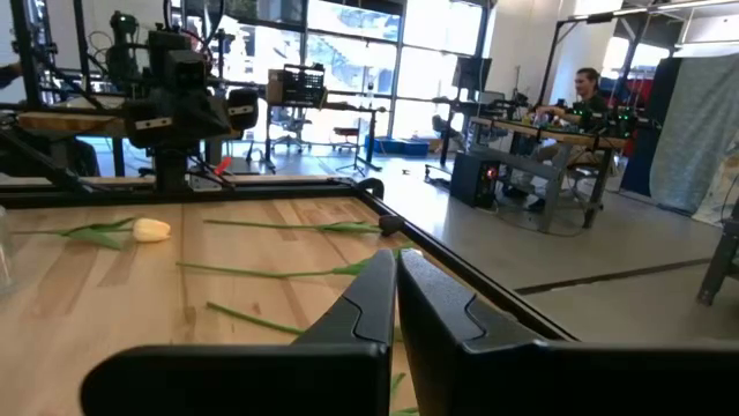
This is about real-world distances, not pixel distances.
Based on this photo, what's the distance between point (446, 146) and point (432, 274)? It comes to 470 cm.
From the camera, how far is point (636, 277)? That's 247 cm.
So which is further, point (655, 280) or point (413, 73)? Point (413, 73), I'd say.
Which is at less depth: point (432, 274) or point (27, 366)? Point (432, 274).
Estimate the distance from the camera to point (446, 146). Looks like 463 cm.
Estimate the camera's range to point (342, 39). Close to 468 cm.
